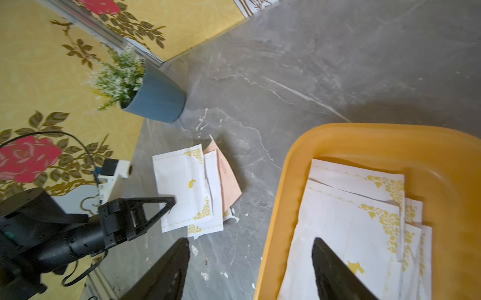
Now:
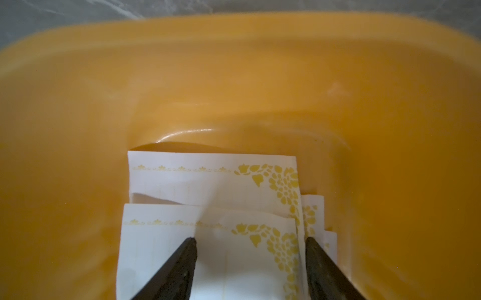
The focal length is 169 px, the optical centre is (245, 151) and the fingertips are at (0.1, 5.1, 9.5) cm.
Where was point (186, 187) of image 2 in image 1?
[336, 180]
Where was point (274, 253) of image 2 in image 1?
[383, 223]
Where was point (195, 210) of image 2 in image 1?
[338, 191]
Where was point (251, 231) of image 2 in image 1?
[370, 209]
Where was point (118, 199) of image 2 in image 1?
[305, 177]
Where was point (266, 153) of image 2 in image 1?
[386, 171]
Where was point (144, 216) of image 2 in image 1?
[314, 187]
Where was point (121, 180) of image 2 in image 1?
[307, 169]
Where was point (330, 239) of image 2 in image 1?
[426, 230]
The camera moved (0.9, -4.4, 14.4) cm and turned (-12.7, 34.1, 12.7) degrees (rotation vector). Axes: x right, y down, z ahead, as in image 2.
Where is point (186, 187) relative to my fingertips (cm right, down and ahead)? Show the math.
Match in image 1: (336, 180)
Lens distortion: small
With the camera's turn undone = (336, 180) rotated by (12.7, -34.1, -12.7) degrees = (228, 133)
Disparity in y = 133 - 187 = -54 px
Pixels from centre = 133 - 151 = -18 px
Depth = (focal length · move down - pixels from centre · move ahead) / disparity = (169 · (-4.4) - (-18) · 14.4) / (-54) = (-743.6 - (-259.2)) / (-54) = -484.4 / (-54) = 9.0 cm
Right of the camera = (x - centre x) · depth / focal length = (186 - 245) · 9.0 / 169 = -3.1 cm
Down from the camera = (y - centre y) · depth / focal length = (187 - 151) · 9.0 / 169 = 1.9 cm
From the fingertips = (right, down, depth) - fingertips = (-3.1, 1.9, 9.0) - (0.1, 5.1, 9.5) = (-3.2, -3.2, -0.5) cm
Between the fingers? no
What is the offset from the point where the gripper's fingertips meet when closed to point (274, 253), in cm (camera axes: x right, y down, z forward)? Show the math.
Match in image 1: (383, 223)
Lens distortion: small
With the camera's turn undone = (383, 223) rotated by (12.7, -34.1, -12.7) degrees = (263, 157)
Disparity in y = 157 - 253 = -96 px
Pixels from centre = 157 - 151 = 6 px
Depth = (focal length · move down - pixels from centre · move ahead) / disparity = (169 · (-4.4) - 6 · 14.4) / (-96) = (-743.6 - 86.4) / (-96) = -830 / (-96) = 8.6 cm
Right of the camera ≈ 1.5 cm
Down from the camera ≈ 4.9 cm
From the fingertips = (right, down, depth) - fingertips = (1.5, 4.9, 8.6) - (0.1, 5.1, 9.5) = (1.4, -0.2, -0.9) cm
Between the fingers? yes
